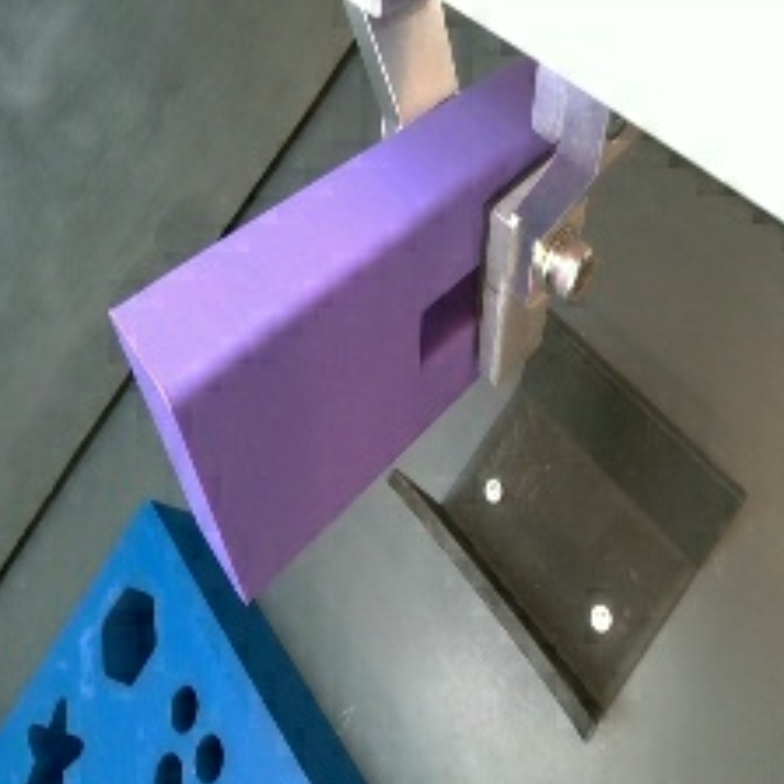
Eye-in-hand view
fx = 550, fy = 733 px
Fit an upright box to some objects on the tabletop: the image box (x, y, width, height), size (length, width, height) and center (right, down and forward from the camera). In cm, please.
- black metal bracket: [388, 315, 358, 423]; [11.7, 10.5, 6.2]; [8.8, 4.5, 26.5] cm

